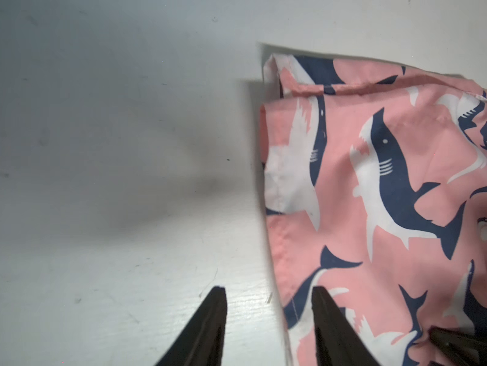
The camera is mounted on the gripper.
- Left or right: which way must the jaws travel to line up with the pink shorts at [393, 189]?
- right
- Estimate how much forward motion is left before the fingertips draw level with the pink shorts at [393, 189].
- around 95 mm
